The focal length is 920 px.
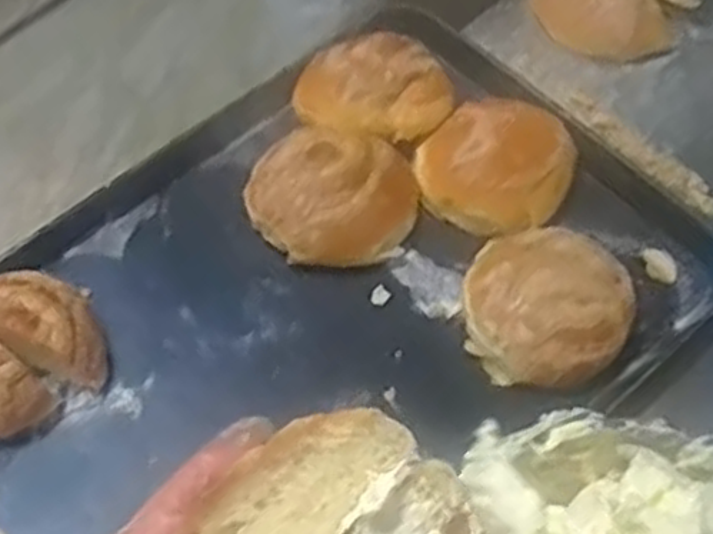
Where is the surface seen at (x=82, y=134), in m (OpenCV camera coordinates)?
(-0.588, -0.278, 1.986)

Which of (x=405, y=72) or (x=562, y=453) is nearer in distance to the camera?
(x=562, y=453)

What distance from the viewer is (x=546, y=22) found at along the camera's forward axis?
91.9cm

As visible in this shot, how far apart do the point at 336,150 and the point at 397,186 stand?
0.185 ft

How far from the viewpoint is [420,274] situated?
0.772 m

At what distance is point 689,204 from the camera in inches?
32.28

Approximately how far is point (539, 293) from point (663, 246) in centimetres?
15.5

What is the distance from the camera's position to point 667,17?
0.911m

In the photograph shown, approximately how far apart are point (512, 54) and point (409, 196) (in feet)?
0.740

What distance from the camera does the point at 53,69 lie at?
78.77 inches

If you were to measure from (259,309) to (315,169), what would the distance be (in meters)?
0.118

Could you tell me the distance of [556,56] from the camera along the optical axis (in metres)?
0.904

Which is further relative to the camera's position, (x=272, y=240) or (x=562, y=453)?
(x=272, y=240)

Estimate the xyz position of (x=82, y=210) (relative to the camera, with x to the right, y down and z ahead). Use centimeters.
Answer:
(-22.9, -4.6, 76.6)

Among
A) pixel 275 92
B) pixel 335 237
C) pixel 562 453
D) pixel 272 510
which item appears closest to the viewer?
pixel 272 510

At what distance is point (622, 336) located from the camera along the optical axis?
2.332ft

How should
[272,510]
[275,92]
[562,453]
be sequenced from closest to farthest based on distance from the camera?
[272,510], [562,453], [275,92]

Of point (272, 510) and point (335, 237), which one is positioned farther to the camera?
point (335, 237)

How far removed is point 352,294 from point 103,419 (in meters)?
0.223

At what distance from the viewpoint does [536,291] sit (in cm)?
70.0

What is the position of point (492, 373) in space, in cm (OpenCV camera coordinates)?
(10.4, 8.4, 72.1)

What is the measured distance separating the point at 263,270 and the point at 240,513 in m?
0.396

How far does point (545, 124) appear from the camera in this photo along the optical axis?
2.629ft
